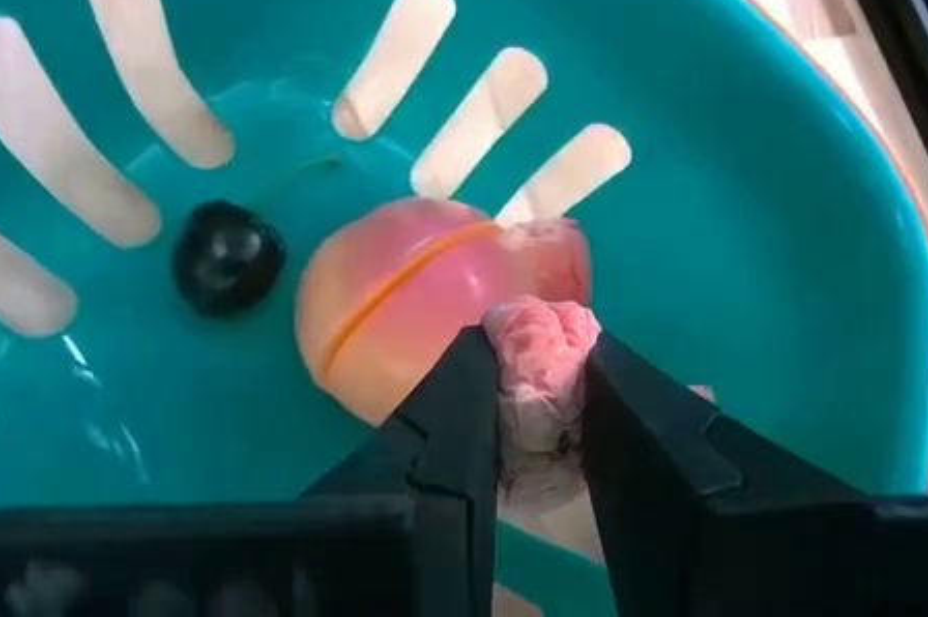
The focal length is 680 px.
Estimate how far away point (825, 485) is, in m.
0.06
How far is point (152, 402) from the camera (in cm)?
15.0
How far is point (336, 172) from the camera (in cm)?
17.6
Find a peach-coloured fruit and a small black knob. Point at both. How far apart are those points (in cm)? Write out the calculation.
Peach-coloured fruit: pixel (388, 303), depth: about 12.2 cm
Small black knob: pixel (226, 255), depth: about 14.8 cm
Offset in the image plane: about 4.0 cm
Depth offset = 14.8 - 12.2 = 2.6 cm
Distance = sqrt(offset in the image plane^2 + depth offset^2) = sqrt(4.0^2 + 2.6^2) = 4.8 cm
